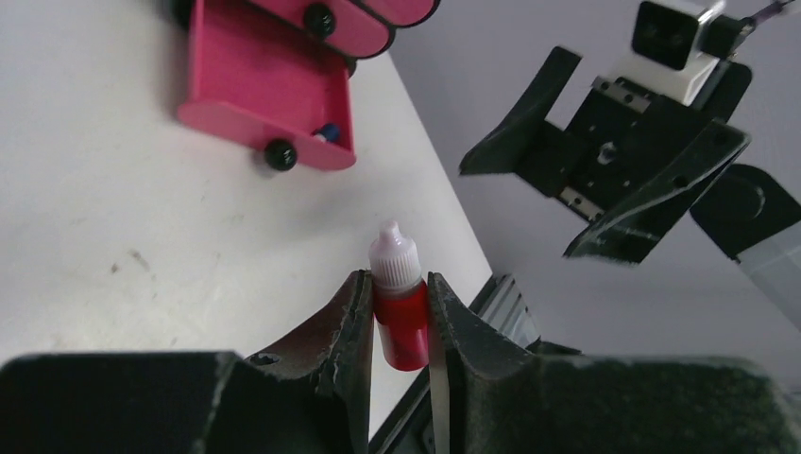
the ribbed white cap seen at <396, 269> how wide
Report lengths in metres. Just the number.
0.015
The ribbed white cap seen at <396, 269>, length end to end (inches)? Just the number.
0.9
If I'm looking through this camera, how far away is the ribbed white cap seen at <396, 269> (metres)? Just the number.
0.127
